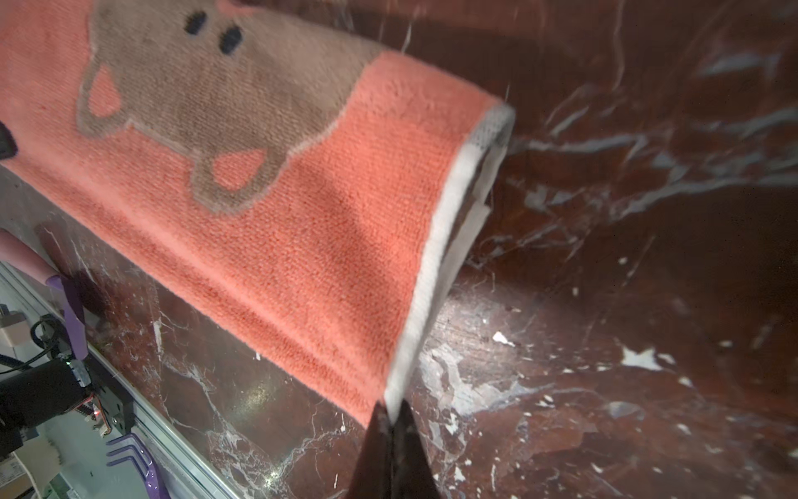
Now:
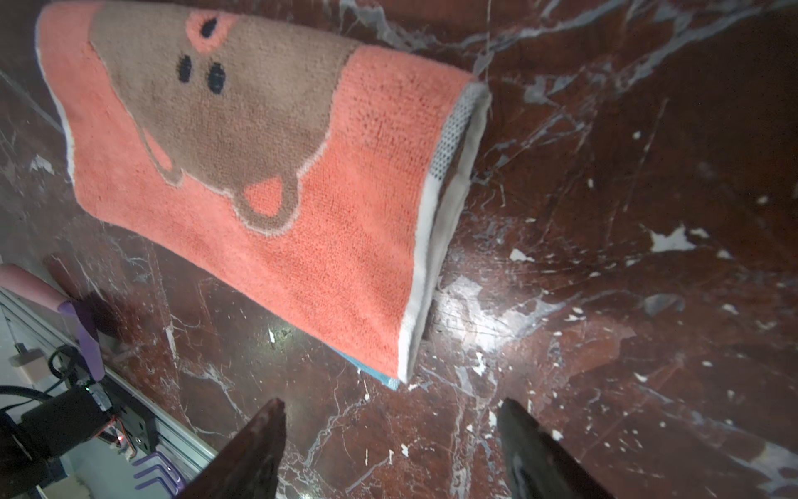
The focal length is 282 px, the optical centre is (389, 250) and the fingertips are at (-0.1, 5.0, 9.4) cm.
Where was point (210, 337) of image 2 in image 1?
[196, 340]
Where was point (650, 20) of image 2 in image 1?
[648, 163]
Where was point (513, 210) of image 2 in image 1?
[501, 297]
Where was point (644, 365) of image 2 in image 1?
[601, 458]
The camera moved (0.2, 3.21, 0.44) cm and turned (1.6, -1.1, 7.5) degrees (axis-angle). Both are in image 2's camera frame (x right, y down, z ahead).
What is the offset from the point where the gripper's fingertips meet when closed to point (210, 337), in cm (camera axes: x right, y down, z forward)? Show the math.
In image 1: (196, 340)
Lens distortion: small
With the camera's turn undone = (196, 340) rotated by (-1.6, 1.1, -7.5) degrees = (216, 372)
Parallax in y = 372 − 337 = 35 px
Pixels from centre = 372 − 250 = 122 px
Depth = (focal length × move down − pixels from centre × move ahead) ÷ parallax = (282 × 3.21 − 122 × 0.44) ÷ 35 = (905.22 − 53.68) ÷ 35 = 851.54 ÷ 35 = 24.3 cm
Right of the camera ≈ -15.5 cm
Down from the camera ≈ 7.0 cm
Offset = (right, down, depth) − fingertips = (-15.5, 7.0, 24.3) − (-0.1, 5.0, 9.4) = (-15.4, 2.0, 14.9) cm
Between the fingers? no
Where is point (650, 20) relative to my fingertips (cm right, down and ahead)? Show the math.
In image 1: (648, 163)
Lens distortion: small
With the camera's turn undone = (648, 163) rotated by (-1.6, 1.1, -7.5) degrees = (642, 137)
Parallax in y = 137 − 20 = 117 px
Pixels from centre = 137 − 250 = -113 px
Depth = (focal length × move down − pixels from centre × move ahead) ÷ parallax = (282 × 3.21 − (-113) × 0.44) ÷ 117 = (905.22 − (-49.72)) ÷ 117 = 954.94 ÷ 117 = 8.2 cm
Right of the camera ≈ 7.6 cm
Down from the camera ≈ -6.3 cm
Offset = (right, down, depth) − fingertips = (7.6, -6.3, 8.2) − (-0.1, 5.0, 9.4) = (7.7, -11.3, -1.2) cm
Between the fingers? no
